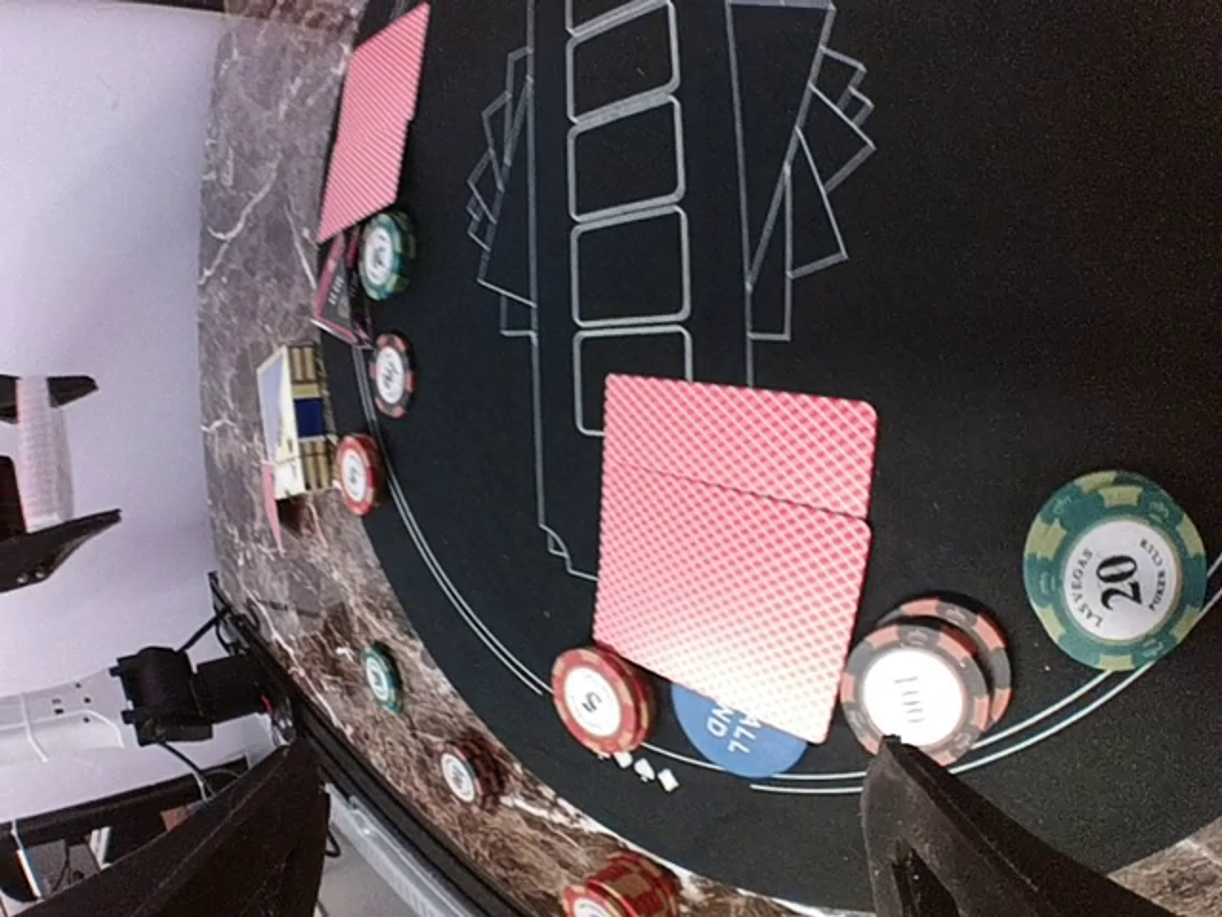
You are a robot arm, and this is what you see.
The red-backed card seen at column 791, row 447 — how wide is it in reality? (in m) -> Approximately 0.027 m.
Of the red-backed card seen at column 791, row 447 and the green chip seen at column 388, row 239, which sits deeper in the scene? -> The green chip.
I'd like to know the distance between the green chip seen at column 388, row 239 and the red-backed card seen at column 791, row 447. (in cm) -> Approximately 20.6 cm.
